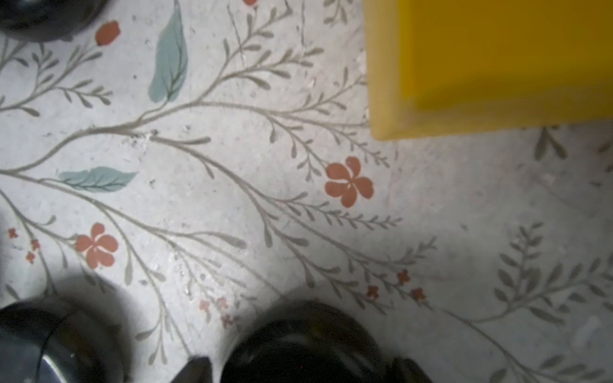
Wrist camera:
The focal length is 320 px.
The point at <353, 314> closer than 14 centimetres to the lens? Answer yes or no.
Yes.

How far away does the point at <267, 215> sit from the point where this was shot? Answer in cm. Just the number.
10.1

Using depth, how far is the point at <166, 320> from the point at <150, 217>? Answer in cm. Just the number.
3.4

The point at <486, 159> is how far from the camera? Answer in cm. Just the number.
9.2

What's the depth to the point at <166, 320>? Answer in cm. Just the number.
10.7

At what distance from the camera does the point at <199, 8> appear? Answer in cm. Just the number.
10.0

Looking at this photo, what's the depth of the point at <177, 288>? Answer in cm. Just the number.
10.6

Depth to the point at <150, 217>, please. Answer in cm. Just the number.
10.6

